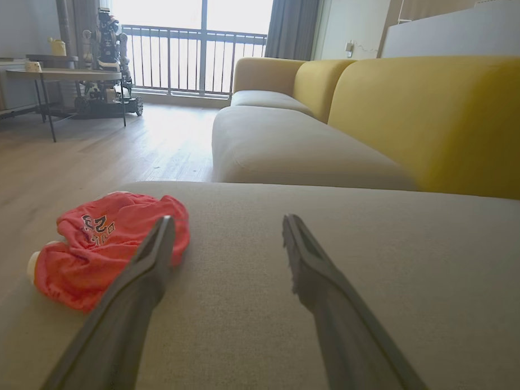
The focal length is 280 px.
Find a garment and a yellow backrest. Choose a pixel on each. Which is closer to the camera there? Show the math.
Garment: pixel (105, 228), depth: about 34.9 cm
Yellow backrest: pixel (467, 117), depth: about 69.6 cm
Depths: 34.9 < 69.6
Answer: garment
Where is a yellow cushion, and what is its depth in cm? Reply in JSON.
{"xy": [263, 73], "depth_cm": 285.2}
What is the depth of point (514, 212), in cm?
50.2
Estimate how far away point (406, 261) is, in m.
0.336
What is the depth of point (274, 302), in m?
0.276
